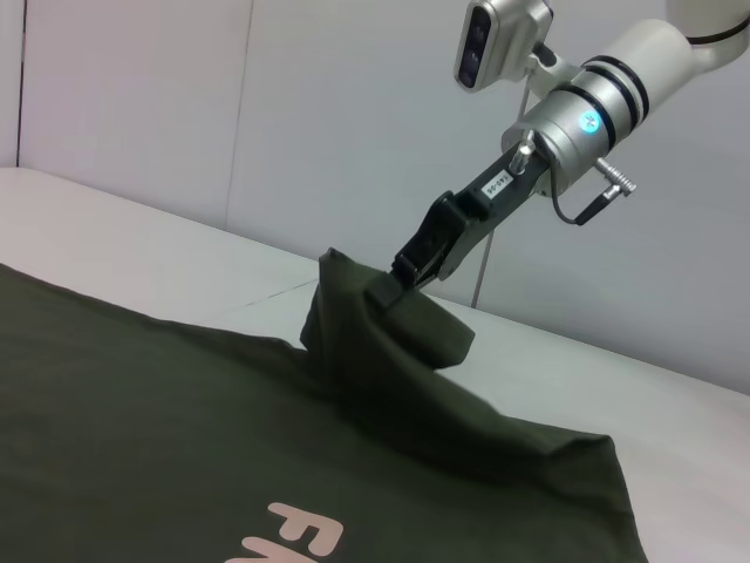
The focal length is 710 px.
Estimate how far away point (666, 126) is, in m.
0.76
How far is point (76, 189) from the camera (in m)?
1.05
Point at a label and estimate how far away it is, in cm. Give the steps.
Location: (504, 178)
Endpoints: (485, 195), (509, 174)
Size in the image = sqrt((509 - 485)**2 + (195 - 174)**2) = 32 px
Actual size ~ 2.2 cm
Depth = focal length * actual size / size in the image = 710 * 2.2 / 32 = 48.8 cm
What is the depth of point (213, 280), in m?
0.79
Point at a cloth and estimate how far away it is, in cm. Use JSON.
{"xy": [159, 440], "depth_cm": 45.9}
